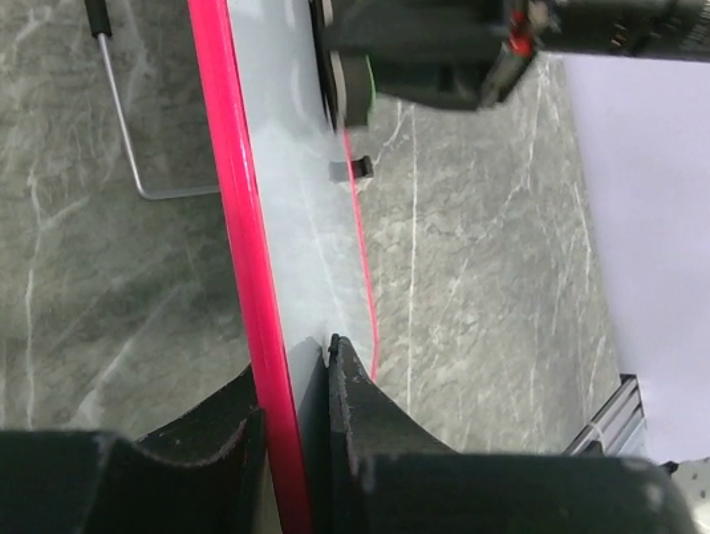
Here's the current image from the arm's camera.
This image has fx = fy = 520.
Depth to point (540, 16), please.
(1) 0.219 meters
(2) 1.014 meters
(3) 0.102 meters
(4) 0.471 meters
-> (1) 0.219 meters
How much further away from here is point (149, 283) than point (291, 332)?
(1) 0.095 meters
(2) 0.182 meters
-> (2) 0.182 meters
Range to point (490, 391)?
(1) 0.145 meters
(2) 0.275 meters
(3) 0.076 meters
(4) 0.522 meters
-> (4) 0.522 meters
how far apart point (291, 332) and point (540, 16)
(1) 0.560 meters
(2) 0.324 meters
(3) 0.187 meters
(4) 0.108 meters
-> (3) 0.187 meters
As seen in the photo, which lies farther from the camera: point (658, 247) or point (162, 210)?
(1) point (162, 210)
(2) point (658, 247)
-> (2) point (658, 247)
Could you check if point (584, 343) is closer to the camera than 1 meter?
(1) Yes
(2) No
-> (1) Yes
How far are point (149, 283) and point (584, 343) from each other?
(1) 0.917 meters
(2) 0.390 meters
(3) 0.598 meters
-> (3) 0.598 meters
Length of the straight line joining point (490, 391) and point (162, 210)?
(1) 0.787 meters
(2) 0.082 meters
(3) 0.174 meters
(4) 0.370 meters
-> (4) 0.370 meters
